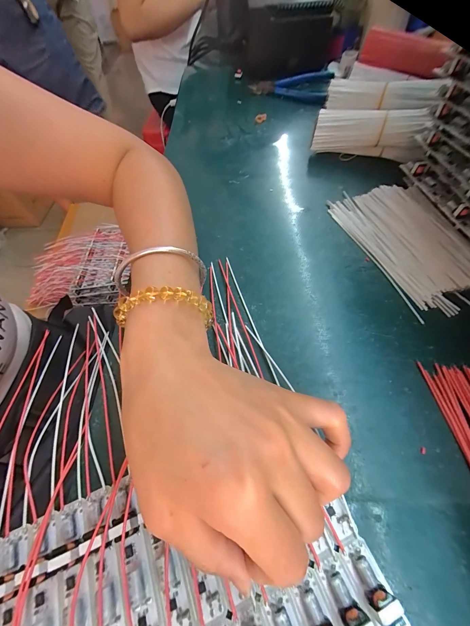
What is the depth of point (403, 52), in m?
0.249
